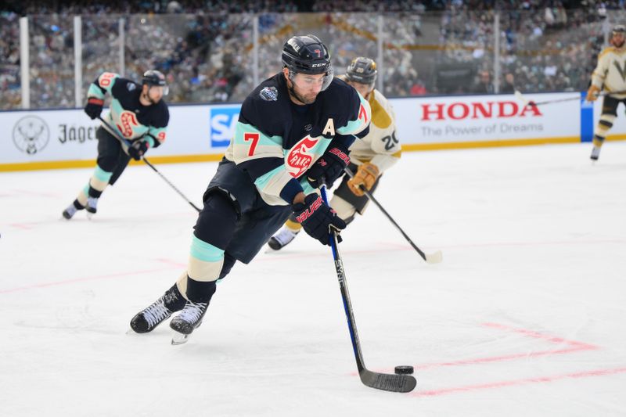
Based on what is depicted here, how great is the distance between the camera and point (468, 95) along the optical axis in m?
22.3

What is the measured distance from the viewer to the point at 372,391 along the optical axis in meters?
5.14

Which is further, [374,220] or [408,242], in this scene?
[374,220]

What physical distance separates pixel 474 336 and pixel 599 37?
18035 mm

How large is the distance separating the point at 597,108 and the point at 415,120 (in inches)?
112

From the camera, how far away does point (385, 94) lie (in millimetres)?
22355

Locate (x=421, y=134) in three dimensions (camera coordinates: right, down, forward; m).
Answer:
(1.31, -0.90, 21.96)

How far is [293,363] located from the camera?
18.8 ft

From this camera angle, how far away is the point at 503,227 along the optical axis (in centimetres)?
1139

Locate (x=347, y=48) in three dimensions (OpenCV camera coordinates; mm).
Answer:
(410, -1931, 21910)

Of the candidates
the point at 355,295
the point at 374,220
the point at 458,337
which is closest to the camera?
the point at 458,337

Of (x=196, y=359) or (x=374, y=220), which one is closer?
(x=196, y=359)

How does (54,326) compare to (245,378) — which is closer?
(245,378)

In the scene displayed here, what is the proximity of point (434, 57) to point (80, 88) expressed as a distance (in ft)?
17.3

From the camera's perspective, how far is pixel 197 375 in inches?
217

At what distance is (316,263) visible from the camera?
30.6 feet

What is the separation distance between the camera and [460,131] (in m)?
22.3

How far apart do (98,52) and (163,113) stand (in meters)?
6.89

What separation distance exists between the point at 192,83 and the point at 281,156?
49.2ft

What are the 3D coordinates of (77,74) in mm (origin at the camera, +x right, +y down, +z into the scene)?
(-2530, -1435, 19520)

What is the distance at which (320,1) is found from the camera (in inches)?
1039

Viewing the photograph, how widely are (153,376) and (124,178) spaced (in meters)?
12.1

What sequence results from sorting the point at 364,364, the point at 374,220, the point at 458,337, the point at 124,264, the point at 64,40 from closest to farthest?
1. the point at 364,364
2. the point at 458,337
3. the point at 124,264
4. the point at 374,220
5. the point at 64,40
